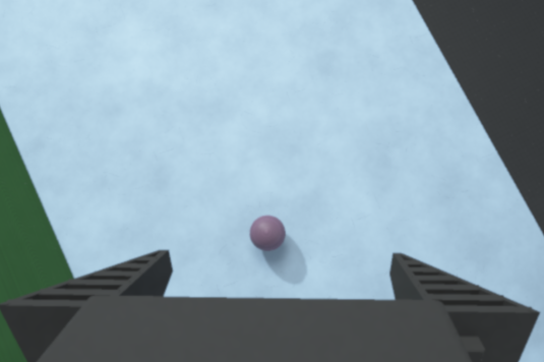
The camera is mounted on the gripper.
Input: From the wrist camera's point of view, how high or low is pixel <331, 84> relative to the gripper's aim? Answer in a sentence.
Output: I'd say 2.7 cm up.
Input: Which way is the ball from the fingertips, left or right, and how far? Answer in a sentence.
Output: It comes to 3.0 cm left.
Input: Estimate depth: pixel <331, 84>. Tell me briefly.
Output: About 43.1 cm.
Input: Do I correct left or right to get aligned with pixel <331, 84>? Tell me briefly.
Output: Easy: right.
